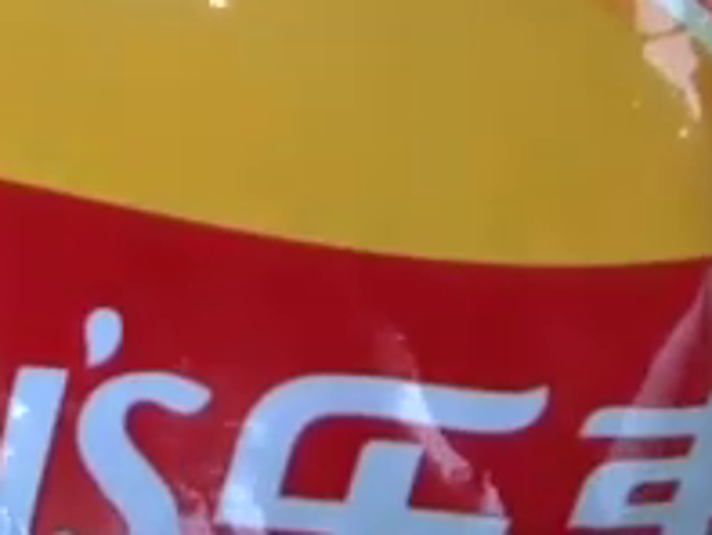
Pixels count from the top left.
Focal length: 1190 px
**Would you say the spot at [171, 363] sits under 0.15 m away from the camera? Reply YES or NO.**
YES.

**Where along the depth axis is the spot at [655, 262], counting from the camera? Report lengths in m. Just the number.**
0.064

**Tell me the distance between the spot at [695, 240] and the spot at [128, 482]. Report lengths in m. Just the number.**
0.034

